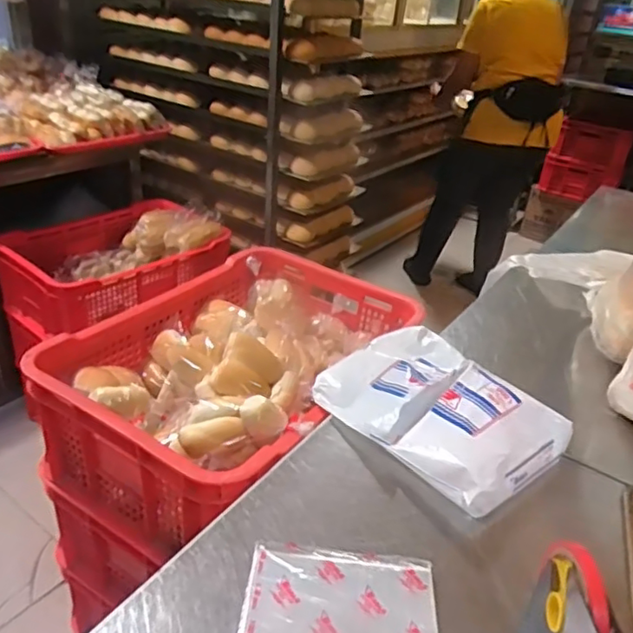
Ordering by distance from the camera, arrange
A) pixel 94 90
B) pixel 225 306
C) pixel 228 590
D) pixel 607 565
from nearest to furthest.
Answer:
pixel 228 590
pixel 607 565
pixel 225 306
pixel 94 90

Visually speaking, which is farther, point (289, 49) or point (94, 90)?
point (94, 90)

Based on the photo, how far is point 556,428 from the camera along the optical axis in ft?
2.143

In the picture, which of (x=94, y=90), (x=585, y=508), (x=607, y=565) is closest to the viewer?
(x=607, y=565)

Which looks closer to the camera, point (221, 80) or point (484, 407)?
point (484, 407)

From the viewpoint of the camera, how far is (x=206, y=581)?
49.7 centimetres

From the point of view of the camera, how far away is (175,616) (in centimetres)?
46.8

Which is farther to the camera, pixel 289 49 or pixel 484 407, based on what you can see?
pixel 289 49

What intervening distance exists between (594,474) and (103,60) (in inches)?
75.11

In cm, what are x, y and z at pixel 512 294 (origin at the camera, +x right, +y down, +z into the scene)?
(34.7, -3.9, 104.1)

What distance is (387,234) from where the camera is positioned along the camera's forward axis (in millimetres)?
2693

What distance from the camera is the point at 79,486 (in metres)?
0.770

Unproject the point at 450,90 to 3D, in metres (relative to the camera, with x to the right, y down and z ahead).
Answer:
(0.486, -0.819, 2.125)

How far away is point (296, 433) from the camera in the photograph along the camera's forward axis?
67.1 cm

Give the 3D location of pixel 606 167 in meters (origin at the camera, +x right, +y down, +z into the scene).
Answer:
(1.265, -0.649, 2.557)

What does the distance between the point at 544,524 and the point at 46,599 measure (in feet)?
3.417

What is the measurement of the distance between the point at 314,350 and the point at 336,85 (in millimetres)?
949

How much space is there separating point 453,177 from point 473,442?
1.804 meters

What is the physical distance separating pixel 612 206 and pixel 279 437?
2310 mm

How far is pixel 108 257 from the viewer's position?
62.12 inches

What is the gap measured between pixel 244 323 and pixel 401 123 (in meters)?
1.884

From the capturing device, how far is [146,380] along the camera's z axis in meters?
0.852

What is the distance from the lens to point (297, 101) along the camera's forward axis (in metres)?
1.509
